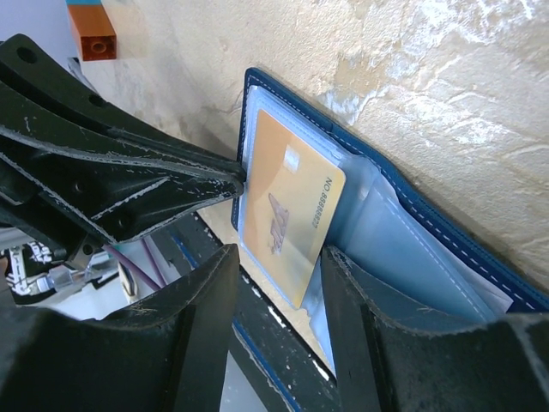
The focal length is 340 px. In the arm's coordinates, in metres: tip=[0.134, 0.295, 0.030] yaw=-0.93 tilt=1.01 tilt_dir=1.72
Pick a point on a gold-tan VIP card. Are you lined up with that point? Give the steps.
Gold-tan VIP card: at (294, 184)
Where the gripper would land if lowered vertically: (296, 244)
Offset right in the image ~ -0.001 m
Offset up in the image ~ 0.029 m
Image right, in the arm's axes = (cos(yaw), sin(yaw)) = (cos(-0.93), sin(-0.93)) = (0.598, -0.802)
Image up, in the arm's axes = (-sin(yaw), cos(yaw)) = (0.802, 0.598)
Move = offset right * image right + offset up * image up = -0.001 * (0.598, -0.802) + 0.029 * (0.802, 0.598) = (0.023, 0.018) m
Target = tip + move = (0.134, 0.295) + (0.023, 0.018) = (0.157, 0.313) m
Length of the move = sqrt(0.023**2 + 0.018**2) = 0.029 m
Lined up (within 0.02 m)? 0.029 >= 0.02, so no
